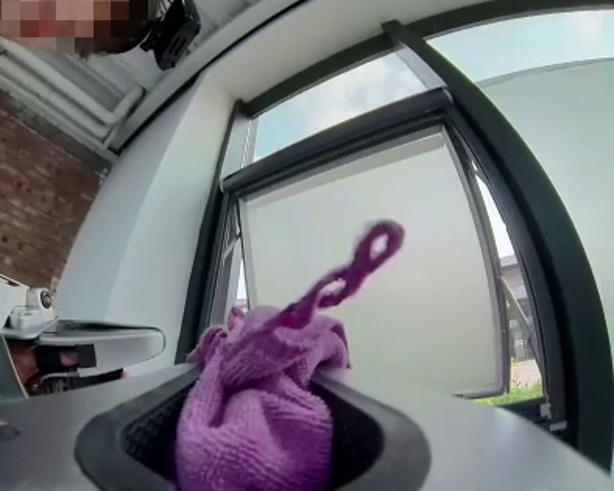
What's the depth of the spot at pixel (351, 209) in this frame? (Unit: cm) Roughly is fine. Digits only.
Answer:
78
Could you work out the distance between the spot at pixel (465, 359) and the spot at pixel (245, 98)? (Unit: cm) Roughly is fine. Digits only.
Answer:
157
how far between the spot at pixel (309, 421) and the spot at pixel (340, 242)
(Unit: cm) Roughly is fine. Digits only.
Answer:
71
